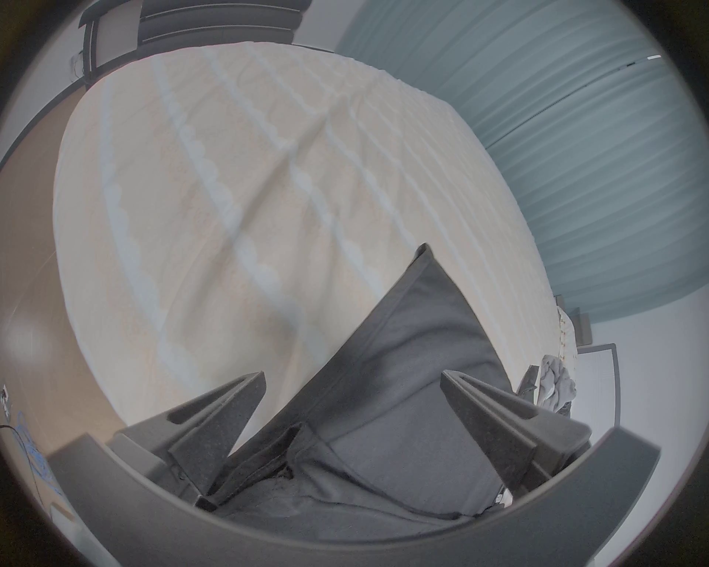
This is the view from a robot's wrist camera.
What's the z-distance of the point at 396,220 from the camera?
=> 208 millimeters.
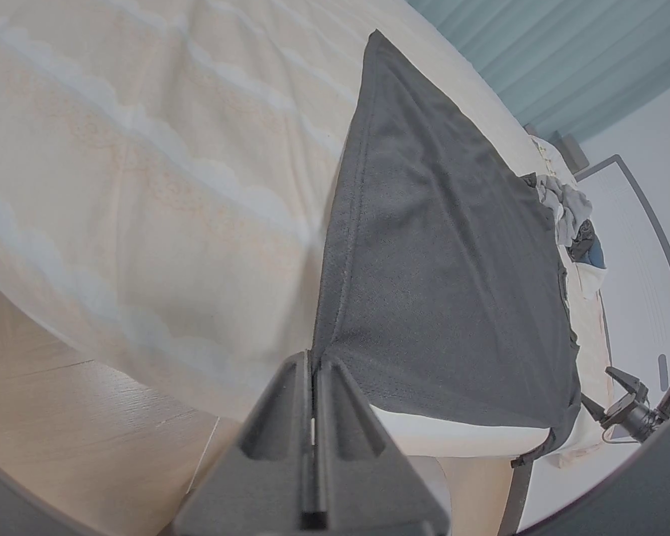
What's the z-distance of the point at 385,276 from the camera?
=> 162 millimeters.
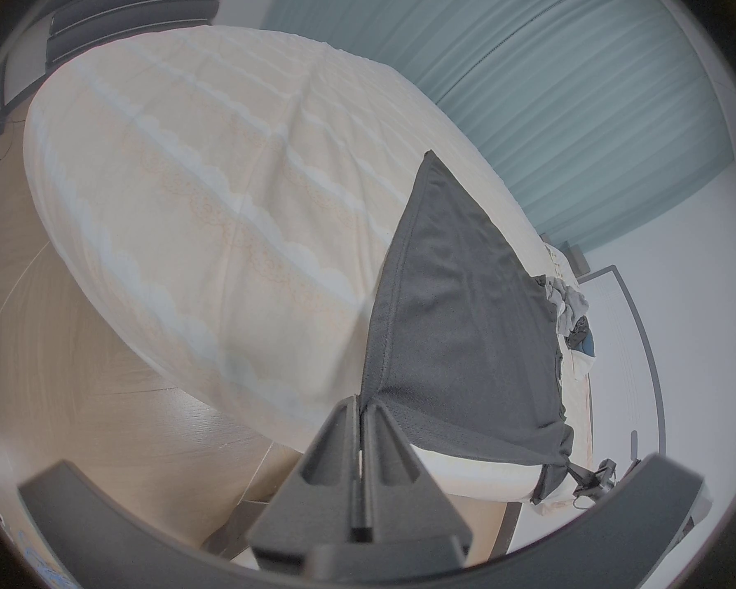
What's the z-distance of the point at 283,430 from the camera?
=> 111 millimeters.
